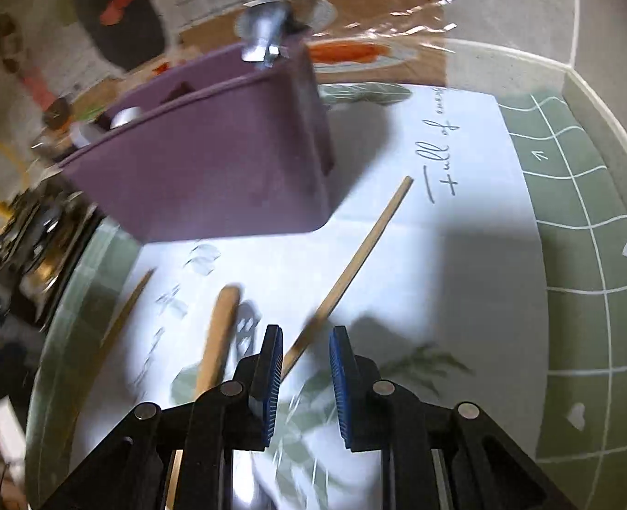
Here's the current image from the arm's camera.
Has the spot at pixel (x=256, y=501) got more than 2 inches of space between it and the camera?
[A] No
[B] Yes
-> [B]
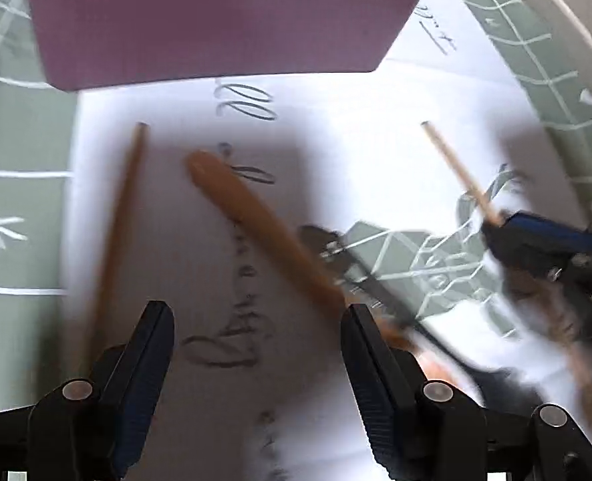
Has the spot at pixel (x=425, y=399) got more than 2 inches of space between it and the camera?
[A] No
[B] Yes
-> [B]
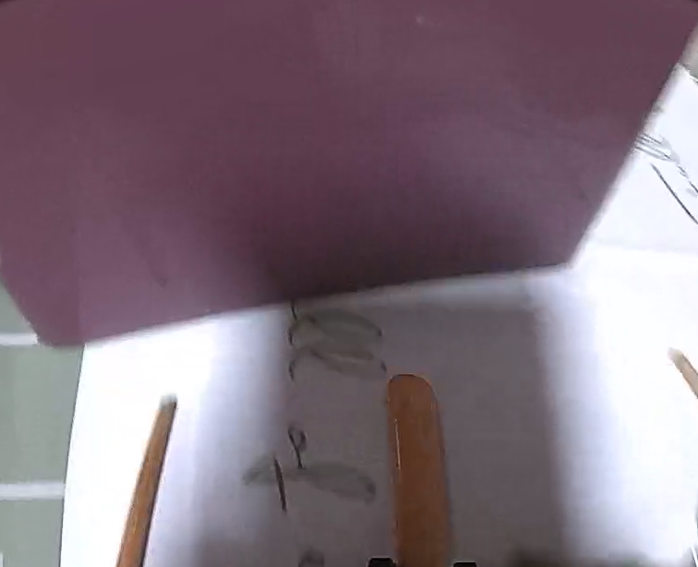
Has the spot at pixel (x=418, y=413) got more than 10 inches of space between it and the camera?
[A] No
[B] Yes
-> [A]
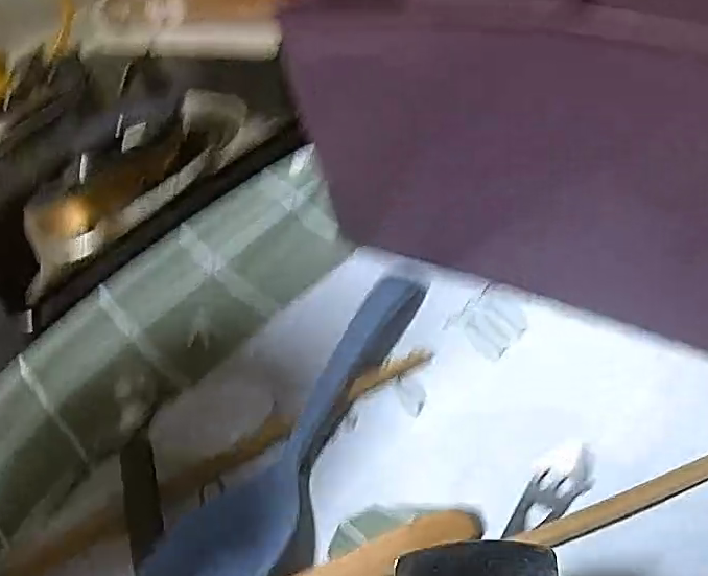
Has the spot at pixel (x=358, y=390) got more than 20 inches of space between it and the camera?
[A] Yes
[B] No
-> [B]
